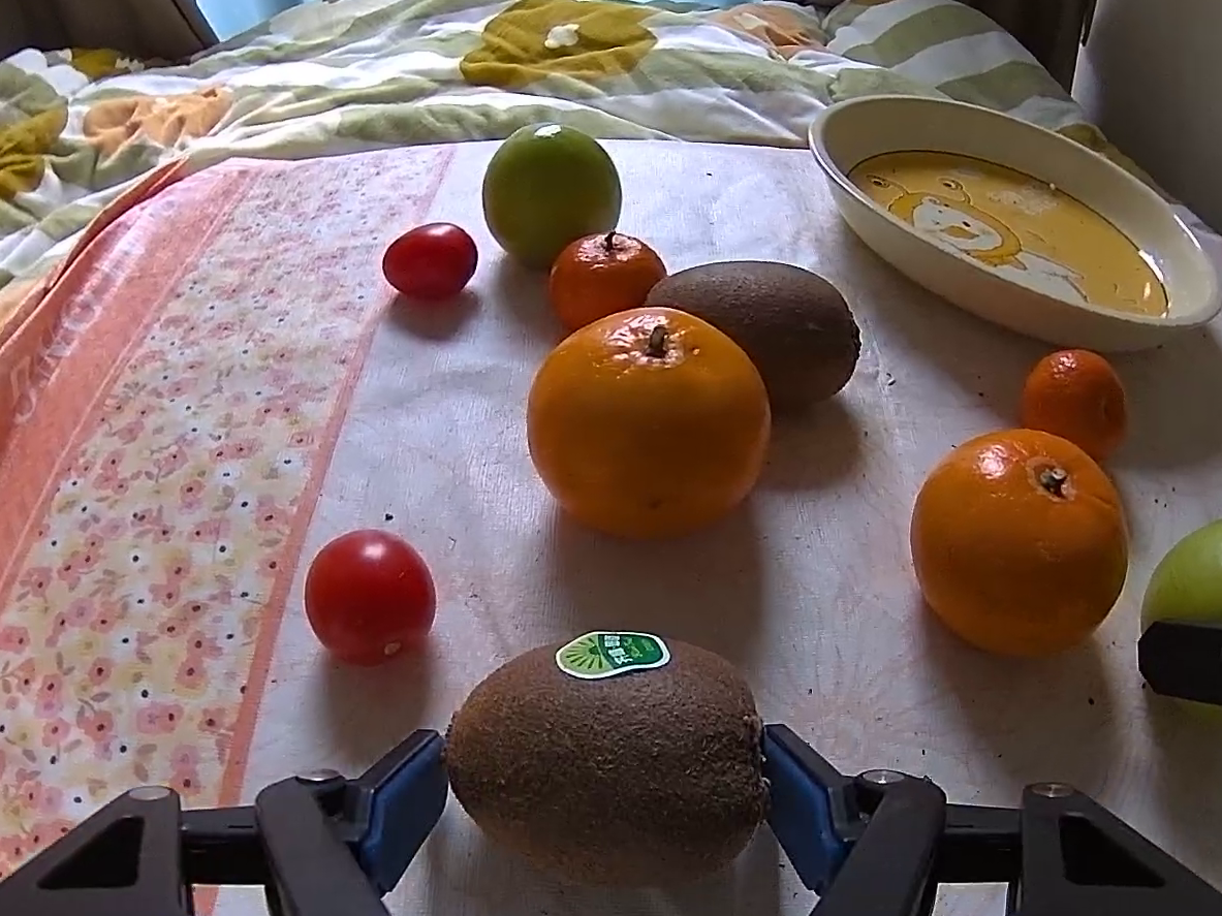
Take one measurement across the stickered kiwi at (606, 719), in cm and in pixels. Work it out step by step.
Real span ≈ 4.5 cm
Edges: (606, 631), (606, 880)
Apparent span = 880 − 631 = 249 px
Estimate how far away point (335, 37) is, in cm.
94.3
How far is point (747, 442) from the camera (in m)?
0.182
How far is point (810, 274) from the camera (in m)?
0.220
